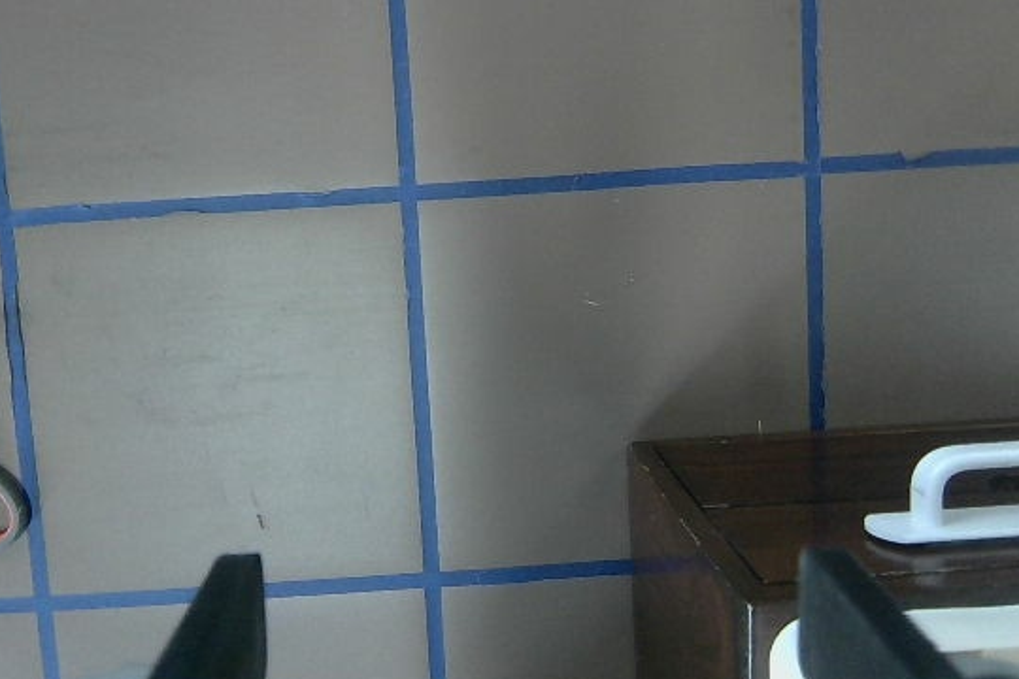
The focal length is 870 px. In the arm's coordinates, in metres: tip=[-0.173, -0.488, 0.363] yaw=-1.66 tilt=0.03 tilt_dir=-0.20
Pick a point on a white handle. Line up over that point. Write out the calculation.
White handle: pixel (929, 523)
Going straight down, the gripper lands at: (477, 304)
Error right in the image ≈ 0.185 m
Error up in the image ≈ -0.071 m
Image right, in the arm's axes = (cos(yaw), sin(yaw)) = (cos(-1.66), sin(-1.66)) = (-0.089, -0.996)
Image up, in the arm's axes = (-sin(yaw), cos(yaw)) = (0.996, -0.089)
Move = error right * image right + error up * image up = 0.185 * (-0.089, -0.996) + (-0.071) * (0.996, -0.089) = (-0.087, -0.178) m
New position = tip + move = (-0.173, -0.488) + (-0.087, -0.178) = (-0.260, -0.666) m
Distance to move = sqrt((-0.087)^2 + (-0.178)^2) = 0.198 m
Lined up before moving (within 0.02 m)? 0.198 >= 0.02, so no
